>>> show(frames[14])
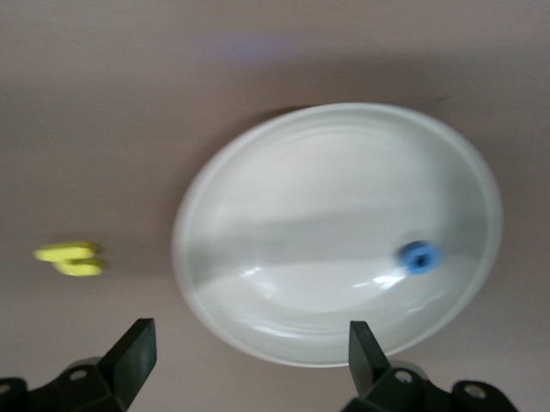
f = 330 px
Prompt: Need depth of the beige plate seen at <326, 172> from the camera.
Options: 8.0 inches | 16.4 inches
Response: 8.0 inches

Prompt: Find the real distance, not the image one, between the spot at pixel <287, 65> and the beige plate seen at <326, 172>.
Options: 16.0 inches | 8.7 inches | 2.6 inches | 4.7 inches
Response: 2.6 inches

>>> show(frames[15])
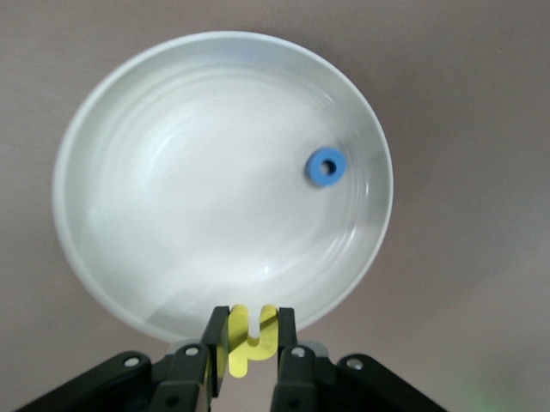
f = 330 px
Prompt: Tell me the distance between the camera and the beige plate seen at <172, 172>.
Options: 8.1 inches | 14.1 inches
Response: 8.1 inches

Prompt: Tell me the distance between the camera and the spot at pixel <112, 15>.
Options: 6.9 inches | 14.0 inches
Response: 6.9 inches

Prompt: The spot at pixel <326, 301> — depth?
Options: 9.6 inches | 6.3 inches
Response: 9.6 inches

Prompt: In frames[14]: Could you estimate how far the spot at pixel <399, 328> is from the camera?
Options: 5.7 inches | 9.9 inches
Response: 9.9 inches

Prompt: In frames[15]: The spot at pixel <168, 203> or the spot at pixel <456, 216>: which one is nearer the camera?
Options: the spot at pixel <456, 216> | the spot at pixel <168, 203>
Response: the spot at pixel <168, 203>

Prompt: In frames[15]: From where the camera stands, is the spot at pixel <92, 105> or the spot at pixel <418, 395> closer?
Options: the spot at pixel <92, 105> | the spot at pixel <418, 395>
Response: the spot at pixel <418, 395>

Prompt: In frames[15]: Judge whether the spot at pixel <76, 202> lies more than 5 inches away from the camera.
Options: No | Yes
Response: Yes

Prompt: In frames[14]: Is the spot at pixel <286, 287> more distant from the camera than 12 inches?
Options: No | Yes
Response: No

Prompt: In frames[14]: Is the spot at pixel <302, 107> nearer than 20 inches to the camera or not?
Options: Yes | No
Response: Yes

